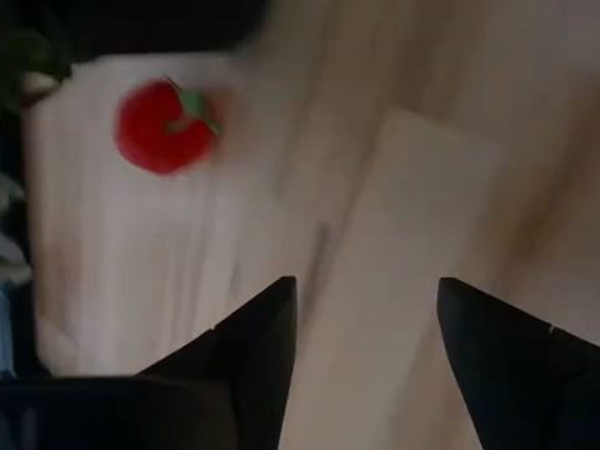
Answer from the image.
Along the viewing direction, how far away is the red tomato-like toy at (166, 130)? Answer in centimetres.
The estimated depth of the red tomato-like toy at (166, 130) from the camera is 16.5 cm.
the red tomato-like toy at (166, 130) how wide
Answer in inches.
The real-world width of the red tomato-like toy at (166, 130) is close to 1.6 in.
